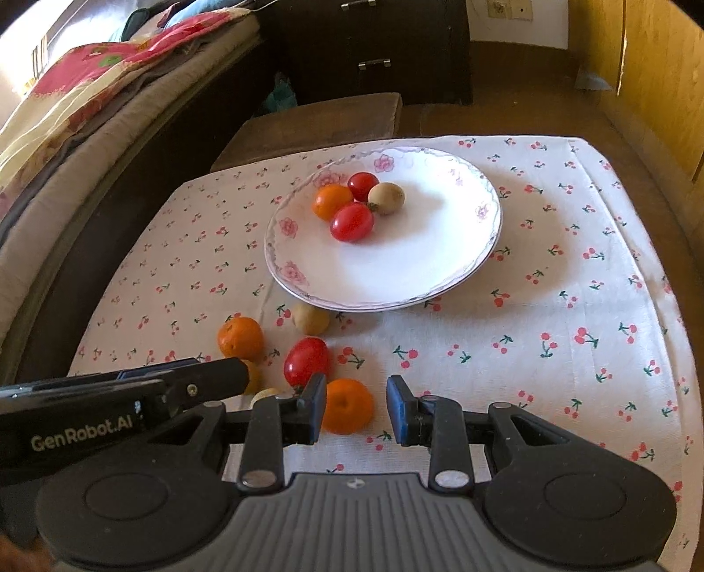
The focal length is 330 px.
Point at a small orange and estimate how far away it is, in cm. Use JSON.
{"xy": [331, 197], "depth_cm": 26.8}
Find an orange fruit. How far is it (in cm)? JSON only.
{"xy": [240, 336], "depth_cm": 21.9}
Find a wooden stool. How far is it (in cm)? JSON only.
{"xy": [360, 118], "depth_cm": 40.5}
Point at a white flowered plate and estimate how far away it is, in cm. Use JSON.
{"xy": [419, 251], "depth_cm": 24.9}
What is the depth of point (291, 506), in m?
0.049
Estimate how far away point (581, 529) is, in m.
0.036
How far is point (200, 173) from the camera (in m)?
0.548
